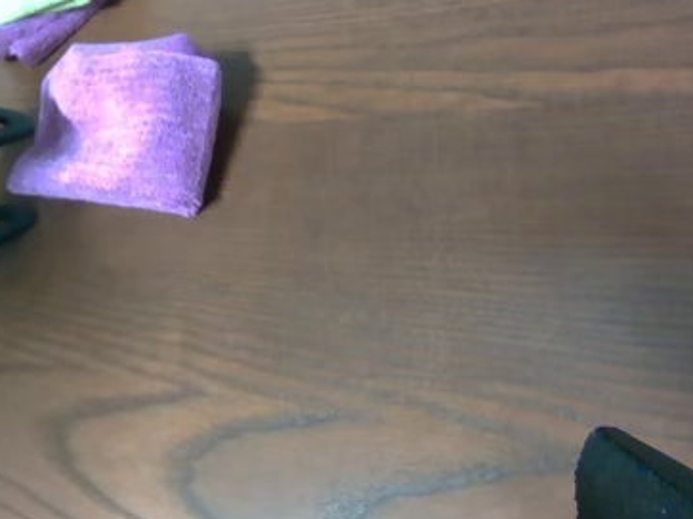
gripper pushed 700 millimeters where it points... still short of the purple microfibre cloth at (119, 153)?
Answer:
No.
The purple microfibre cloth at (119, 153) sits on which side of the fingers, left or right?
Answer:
Left.
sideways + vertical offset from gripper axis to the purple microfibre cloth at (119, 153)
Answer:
99 millimeters to the left, 40 millimeters down.
